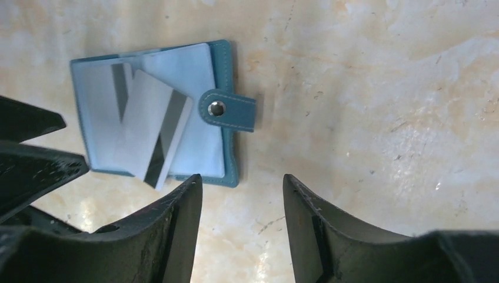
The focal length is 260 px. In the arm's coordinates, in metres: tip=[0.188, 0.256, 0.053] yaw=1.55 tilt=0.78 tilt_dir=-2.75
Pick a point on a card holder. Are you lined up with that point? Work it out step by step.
Card holder: at (226, 109)
Where the gripper would land if lowered vertically: (263, 163)
Gap right in the image ≈ -0.014 m
Gap up in the image ≈ 0.039 m
Image right, in the arm's axes = (cos(yaw), sin(yaw)) = (cos(1.55), sin(1.55)) = (0.021, 1.000)
Image up, in the arm's axes = (-sin(yaw), cos(yaw)) = (-1.000, 0.021)
Move = gap right × image right + gap up × image up = -0.014 × (0.021, 1.000) + 0.039 × (-1.000, 0.021) = (-0.039, -0.013) m
Target = tip + move = (0.188, 0.256) + (-0.039, -0.013) = (0.149, 0.243) m
Length of the move = √((-0.039)² + (-0.013)²) = 0.041 m
Lined up (within 0.02 m)? 0.041 ≥ 0.02, so no
